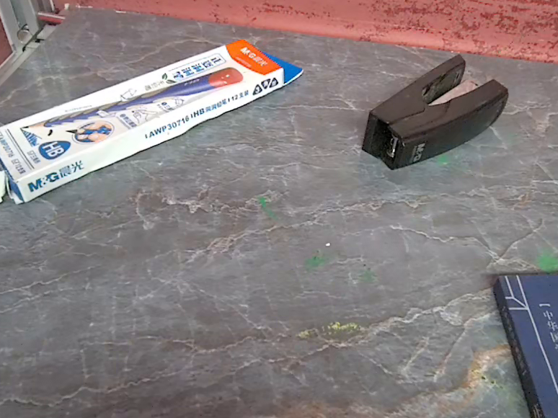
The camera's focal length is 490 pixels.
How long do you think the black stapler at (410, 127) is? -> Looks like 3.7 inches.
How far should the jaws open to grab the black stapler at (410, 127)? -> Probably around 1.8 inches.
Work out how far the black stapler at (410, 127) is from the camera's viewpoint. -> Estimated at 11.5 inches.
